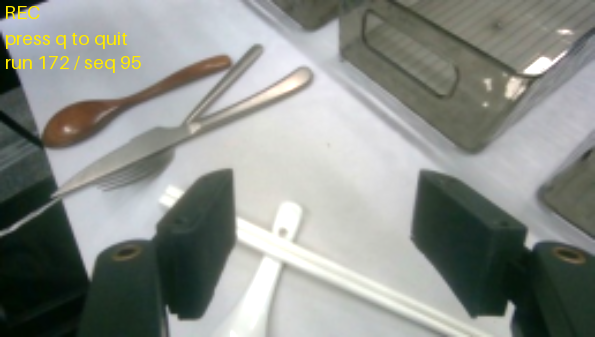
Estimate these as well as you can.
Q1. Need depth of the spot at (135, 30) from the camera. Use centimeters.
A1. Maybe 33.5 cm.

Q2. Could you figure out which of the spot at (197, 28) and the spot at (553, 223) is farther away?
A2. That's the spot at (197, 28).

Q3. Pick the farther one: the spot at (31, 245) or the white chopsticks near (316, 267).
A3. The spot at (31, 245) sits farther back.

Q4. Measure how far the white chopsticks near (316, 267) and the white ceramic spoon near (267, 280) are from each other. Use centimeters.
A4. They're about 3.1 cm apart.

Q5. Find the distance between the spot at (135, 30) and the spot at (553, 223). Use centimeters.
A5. Close to 41.4 cm.

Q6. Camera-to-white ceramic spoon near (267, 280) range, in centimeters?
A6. It's about 18.8 cm away.

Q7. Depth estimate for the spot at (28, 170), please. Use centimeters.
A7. 114.0 cm from the camera.

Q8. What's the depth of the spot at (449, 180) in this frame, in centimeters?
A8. About 8.9 cm.

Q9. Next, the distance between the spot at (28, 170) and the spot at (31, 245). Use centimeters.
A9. approx 115.8 cm

